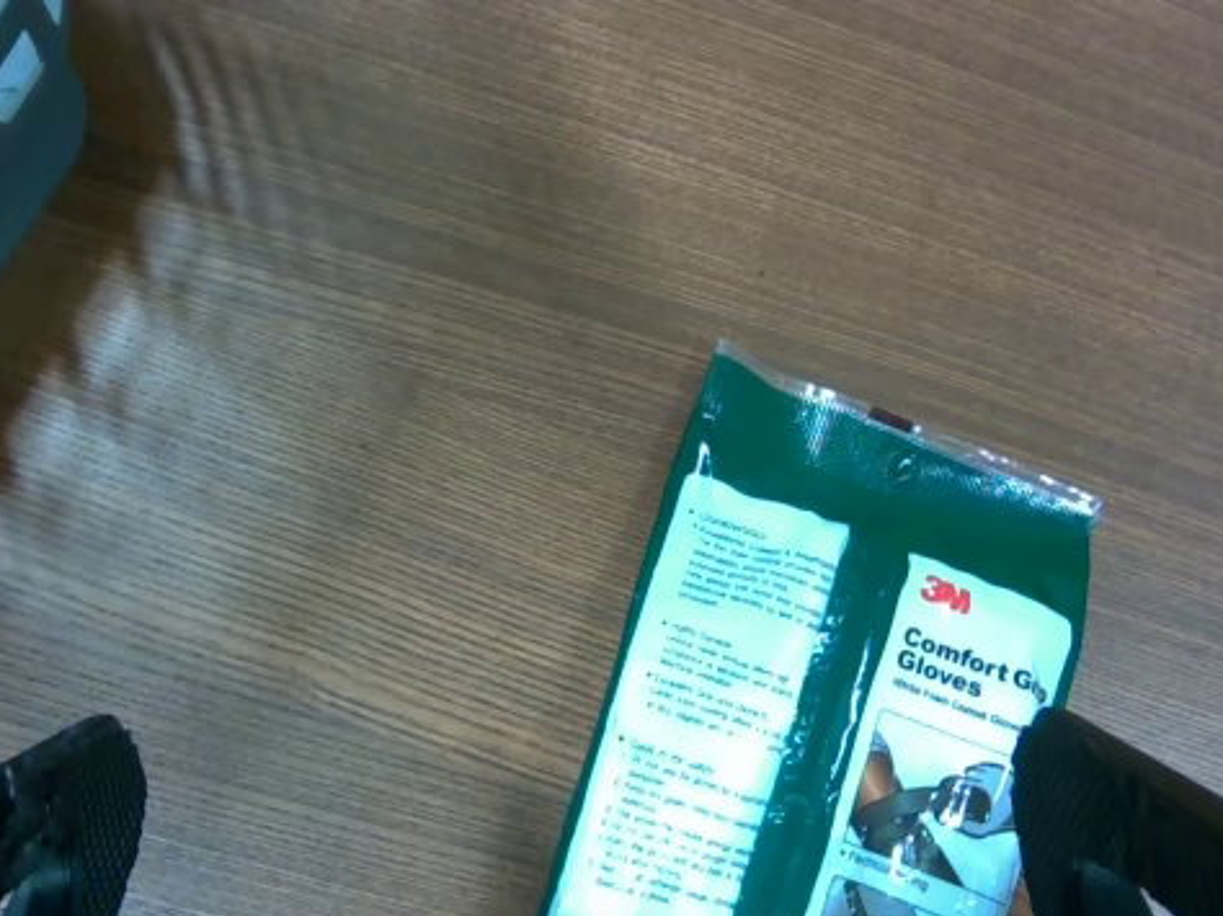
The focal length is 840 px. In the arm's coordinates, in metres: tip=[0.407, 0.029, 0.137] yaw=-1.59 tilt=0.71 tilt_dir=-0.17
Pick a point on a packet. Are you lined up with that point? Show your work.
Packet: pixel (855, 628)
Going straight down, the gripper lands at: (510, 708)
Offset right in the picture: about 0.099 m
Offset up in the picture: about 0.023 m
Picture right, in the arm's axes = (cos(yaw), sin(yaw)) = (cos(-1.59), sin(-1.59)) = (-0.019, -1.000)
Picture up, in the arm's axes = (-sin(yaw), cos(yaw)) = (1.000, -0.019)
Move = offset right * picture right + offset up * picture up = 0.099 * (-0.019, -1.000) + 0.023 * (1.000, -0.019) = (0.021, -0.099) m
New position = tip + move = (0.407, 0.029) + (0.021, -0.099) = (0.428, -0.070) m
Distance to move = sqrt(0.021^2 + (-0.099)^2) = 0.101 m
Lined up (within 0.02 m)? 0.101 >= 0.02, so no
